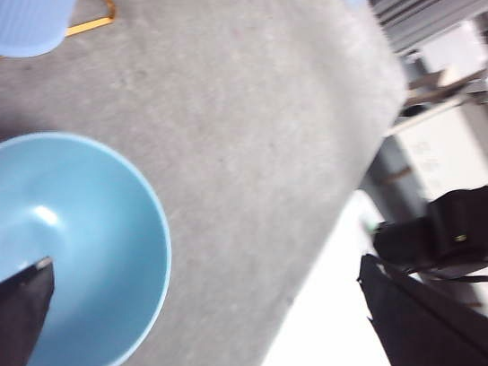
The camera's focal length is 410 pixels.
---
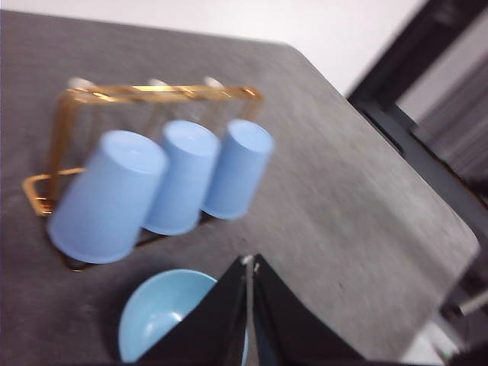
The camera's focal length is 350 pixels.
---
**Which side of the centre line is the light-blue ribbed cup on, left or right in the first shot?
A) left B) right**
A)

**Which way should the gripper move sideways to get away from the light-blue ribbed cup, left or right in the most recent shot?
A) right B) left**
A)

